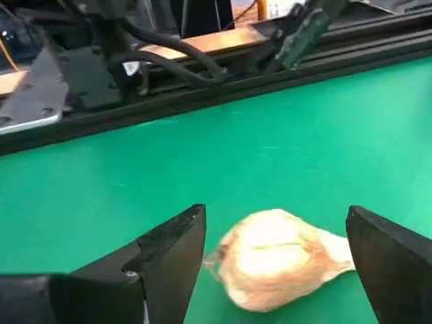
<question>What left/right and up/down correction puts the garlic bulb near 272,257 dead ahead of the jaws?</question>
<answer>0.3 cm left, 1.2 cm down</answer>
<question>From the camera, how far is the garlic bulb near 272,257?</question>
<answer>10.6 cm</answer>
